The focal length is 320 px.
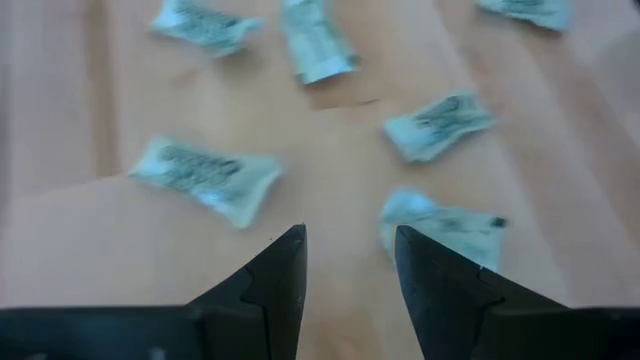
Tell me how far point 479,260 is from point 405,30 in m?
0.126

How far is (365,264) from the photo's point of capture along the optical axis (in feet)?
0.441

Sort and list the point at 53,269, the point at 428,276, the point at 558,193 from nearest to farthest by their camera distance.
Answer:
the point at 428,276 → the point at 53,269 → the point at 558,193

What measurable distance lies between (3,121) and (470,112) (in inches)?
8.31

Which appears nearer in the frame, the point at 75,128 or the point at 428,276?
the point at 428,276

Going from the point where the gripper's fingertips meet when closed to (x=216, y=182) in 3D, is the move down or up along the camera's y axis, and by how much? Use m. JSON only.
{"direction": "up", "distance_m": 0.019}

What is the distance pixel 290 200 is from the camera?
5.50 inches

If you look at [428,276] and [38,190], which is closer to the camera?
[428,276]

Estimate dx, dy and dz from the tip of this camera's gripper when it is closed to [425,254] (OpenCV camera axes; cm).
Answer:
(1.6, -0.1, -2.7)

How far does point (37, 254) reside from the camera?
12.2 cm

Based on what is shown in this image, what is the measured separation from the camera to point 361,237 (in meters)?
0.138

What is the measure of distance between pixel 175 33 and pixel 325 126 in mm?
86

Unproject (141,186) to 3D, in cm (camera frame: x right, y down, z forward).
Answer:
(-7.6, 0.1, 13.5)

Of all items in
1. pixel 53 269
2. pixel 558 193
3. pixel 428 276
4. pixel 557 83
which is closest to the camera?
pixel 428 276

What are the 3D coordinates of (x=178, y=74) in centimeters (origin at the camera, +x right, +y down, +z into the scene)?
(-6.9, -5.2, 15.4)

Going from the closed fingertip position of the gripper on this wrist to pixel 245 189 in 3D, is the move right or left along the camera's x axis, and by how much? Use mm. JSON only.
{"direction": "left", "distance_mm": 41}

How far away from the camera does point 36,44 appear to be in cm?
15.1

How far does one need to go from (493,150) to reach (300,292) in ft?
0.406

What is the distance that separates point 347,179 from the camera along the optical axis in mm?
146

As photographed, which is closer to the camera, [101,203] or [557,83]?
[101,203]

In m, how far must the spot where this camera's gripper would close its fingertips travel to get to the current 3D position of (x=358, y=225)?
0.030

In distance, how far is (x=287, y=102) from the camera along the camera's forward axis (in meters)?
0.156

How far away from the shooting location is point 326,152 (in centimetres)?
14.9

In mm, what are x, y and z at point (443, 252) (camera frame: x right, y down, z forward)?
(31, 18, 84)

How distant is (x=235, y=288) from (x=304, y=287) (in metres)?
0.036

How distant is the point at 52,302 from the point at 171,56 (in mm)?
116

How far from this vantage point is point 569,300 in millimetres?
139
